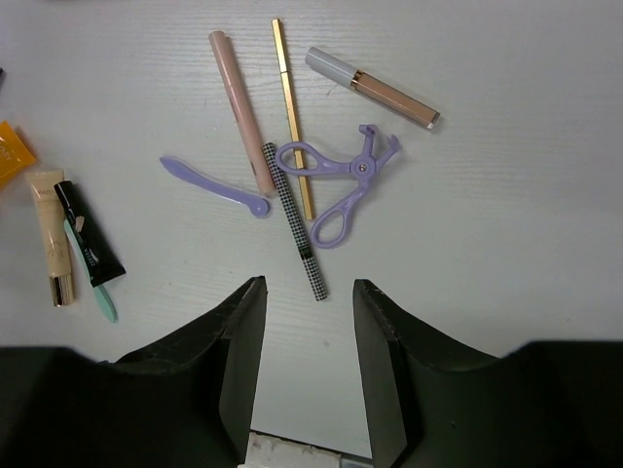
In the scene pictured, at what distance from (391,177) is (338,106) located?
66 mm

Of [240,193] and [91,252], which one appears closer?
[240,193]

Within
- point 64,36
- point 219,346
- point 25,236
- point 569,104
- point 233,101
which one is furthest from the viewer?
point 25,236

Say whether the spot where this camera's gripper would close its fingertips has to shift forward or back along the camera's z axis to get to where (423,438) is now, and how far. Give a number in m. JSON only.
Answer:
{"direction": "back", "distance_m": 0.088}

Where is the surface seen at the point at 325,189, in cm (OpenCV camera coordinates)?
(1.3, -3.3, 29.5)

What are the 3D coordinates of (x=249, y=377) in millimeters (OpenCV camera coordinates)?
(-17, 43, 112)

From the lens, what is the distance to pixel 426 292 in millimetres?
286

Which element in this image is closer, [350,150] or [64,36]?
[350,150]

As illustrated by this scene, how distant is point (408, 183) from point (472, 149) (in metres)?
0.05

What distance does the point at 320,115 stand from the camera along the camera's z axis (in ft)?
0.95

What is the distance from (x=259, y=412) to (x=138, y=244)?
0.602ft

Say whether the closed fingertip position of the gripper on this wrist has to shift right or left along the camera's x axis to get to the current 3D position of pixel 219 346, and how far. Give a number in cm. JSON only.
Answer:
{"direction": "left", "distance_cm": 1.9}

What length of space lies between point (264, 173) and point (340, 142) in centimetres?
6.2

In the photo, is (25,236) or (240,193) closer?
(240,193)

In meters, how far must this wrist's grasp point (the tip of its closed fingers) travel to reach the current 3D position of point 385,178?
0.16

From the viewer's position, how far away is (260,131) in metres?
0.30

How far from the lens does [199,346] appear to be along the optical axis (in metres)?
0.08

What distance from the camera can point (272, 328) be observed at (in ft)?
1.05

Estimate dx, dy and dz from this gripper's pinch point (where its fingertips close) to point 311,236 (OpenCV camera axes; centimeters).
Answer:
(0.2, -1.8, 15.0)

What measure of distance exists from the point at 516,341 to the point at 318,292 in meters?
0.15

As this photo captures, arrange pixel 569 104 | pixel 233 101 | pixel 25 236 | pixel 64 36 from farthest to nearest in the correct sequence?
pixel 25 236
pixel 64 36
pixel 233 101
pixel 569 104

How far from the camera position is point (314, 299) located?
0.31 meters

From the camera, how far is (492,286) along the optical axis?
274 millimetres

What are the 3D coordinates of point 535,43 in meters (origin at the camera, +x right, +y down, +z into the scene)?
(0.150, -0.124, 0.249)

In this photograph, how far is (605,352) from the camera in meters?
0.03

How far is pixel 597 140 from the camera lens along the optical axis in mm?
248

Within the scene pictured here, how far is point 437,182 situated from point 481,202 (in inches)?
1.30
